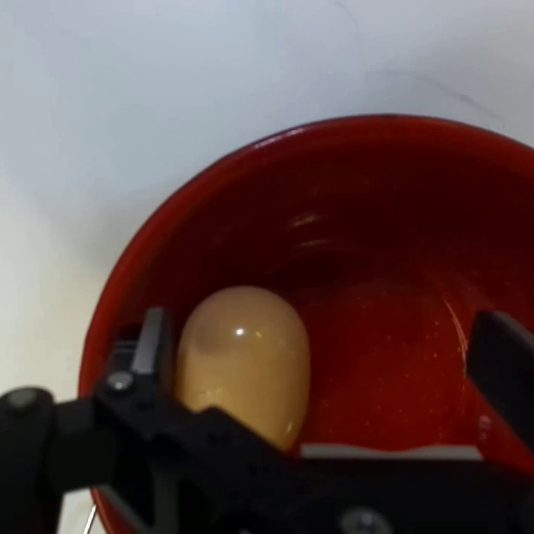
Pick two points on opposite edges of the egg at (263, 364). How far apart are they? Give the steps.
Actual size: about 5.0 cm
Edges: (183, 329), (309, 385)
Size in the image = sqrt((309 - 183)^2 + (385 - 329)^2) = 138 px
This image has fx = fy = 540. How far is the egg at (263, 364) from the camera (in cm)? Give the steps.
Distance from the camera = focal length * actual size / size in the image = 540 * 5.0 / 138 = 19.6 cm
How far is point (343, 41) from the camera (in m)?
0.201
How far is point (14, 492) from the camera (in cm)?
8.5
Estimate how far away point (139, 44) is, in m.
0.206
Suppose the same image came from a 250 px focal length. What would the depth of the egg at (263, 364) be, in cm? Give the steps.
Distance from the camera = focal length * actual size / size in the image = 250 * 5.0 / 138 = 9.1 cm
